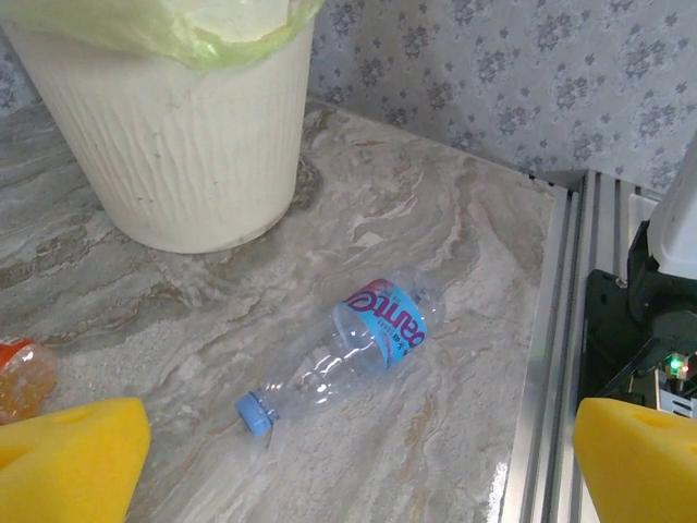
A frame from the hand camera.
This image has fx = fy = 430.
Prompt: In a pixel editor, which arrow, left or right, would you hold to drag a marker placed on the blue-capped bottle at x=364, y=337 over to the orange-filled bottle at x=27, y=364? Return JSON.
Response: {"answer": "left"}

Prompt: An arrow drawn on the photo from the blue-capped bottle at x=364, y=337 to the orange-filled bottle at x=27, y=364 points which way horizontally, right or left? Return JSON.
Response: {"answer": "left"}

